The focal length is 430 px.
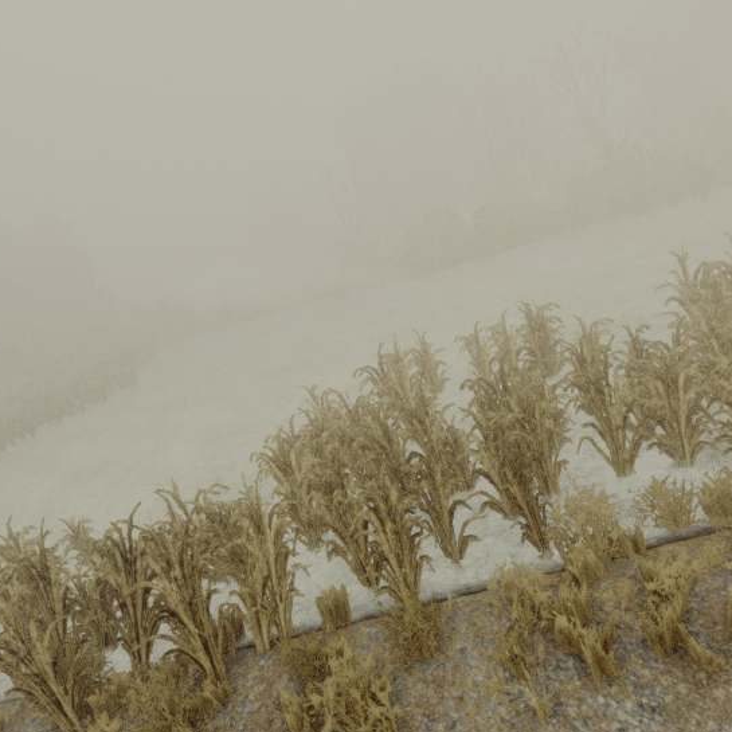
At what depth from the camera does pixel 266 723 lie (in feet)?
13.2

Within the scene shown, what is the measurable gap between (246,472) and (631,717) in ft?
28.8

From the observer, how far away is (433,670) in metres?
3.94

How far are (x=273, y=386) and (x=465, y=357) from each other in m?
7.85

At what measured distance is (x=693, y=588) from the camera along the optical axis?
12.5 feet

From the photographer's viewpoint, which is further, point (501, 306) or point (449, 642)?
point (501, 306)

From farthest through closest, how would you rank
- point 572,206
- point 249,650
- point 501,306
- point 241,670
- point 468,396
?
point 572,206 → point 501,306 → point 468,396 → point 249,650 → point 241,670

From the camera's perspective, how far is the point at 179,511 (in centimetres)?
985

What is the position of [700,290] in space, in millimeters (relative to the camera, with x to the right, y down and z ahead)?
(5005, -1142, 6386)

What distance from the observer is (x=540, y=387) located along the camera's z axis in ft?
20.9

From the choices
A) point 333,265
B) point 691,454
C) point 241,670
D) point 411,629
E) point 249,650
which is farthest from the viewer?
point 333,265

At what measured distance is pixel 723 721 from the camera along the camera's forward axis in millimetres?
2953

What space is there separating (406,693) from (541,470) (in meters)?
2.74

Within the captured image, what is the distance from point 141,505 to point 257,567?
23.8 ft

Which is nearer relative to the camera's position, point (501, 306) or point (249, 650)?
point (249, 650)

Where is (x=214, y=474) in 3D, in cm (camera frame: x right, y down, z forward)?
(-386, 274, 1104)

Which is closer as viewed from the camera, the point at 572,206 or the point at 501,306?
the point at 501,306

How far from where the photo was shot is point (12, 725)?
5077mm

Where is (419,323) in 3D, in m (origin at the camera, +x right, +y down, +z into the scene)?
(2.23, -1.83, 17.73)

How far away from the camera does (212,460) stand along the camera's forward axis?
12.0 m

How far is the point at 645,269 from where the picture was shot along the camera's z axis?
14057 millimetres

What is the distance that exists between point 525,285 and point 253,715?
16.7 meters
